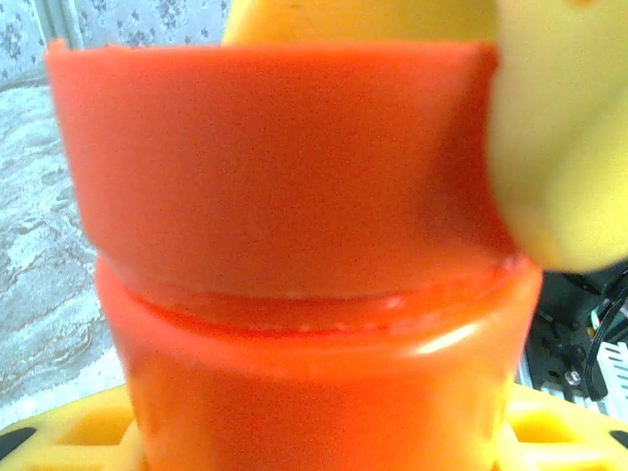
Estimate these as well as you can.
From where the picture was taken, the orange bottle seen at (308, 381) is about 4.5 centimetres away.
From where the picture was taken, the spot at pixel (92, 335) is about 33.7 centimetres away.
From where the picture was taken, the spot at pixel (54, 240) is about 39.9 centimetres away.
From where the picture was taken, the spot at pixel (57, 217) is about 42.1 centimetres away.
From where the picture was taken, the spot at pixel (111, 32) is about 67.1 centimetres away.
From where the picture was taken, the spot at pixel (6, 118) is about 52.6 centimetres away.
